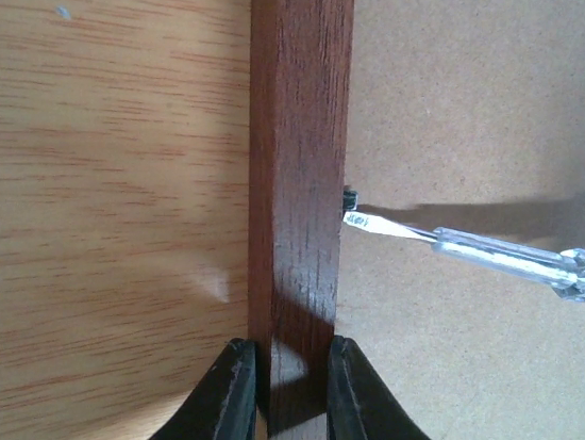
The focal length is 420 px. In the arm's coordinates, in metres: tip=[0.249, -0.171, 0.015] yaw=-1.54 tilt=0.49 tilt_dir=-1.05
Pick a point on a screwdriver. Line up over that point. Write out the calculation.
Screwdriver: pixel (577, 274)
Spot straight below the gripper: (291, 360)
Error right in the picture ~ 0.068 m
Error up in the picture ~ 0.018 m
Picture right, in the arm's axes = (cos(yaw), sin(yaw)) = (cos(-1.54), sin(-1.54)) = (0.031, -1.000)
Picture up, in the arm's axes = (-sin(yaw), cos(yaw)) = (1.000, 0.031)
Move = error right * picture right + error up * picture up = 0.068 * (0.031, -1.000) + 0.018 * (1.000, 0.031) = (0.020, -0.067) m
Target = tip + move = (0.249, -0.171) + (0.020, -0.067) = (0.269, -0.238) m
Distance to move = sqrt(0.020**2 + (-0.067)**2) = 0.070 m
Lined up to begin with (within 0.02 m)? 0.070 >= 0.02, so no
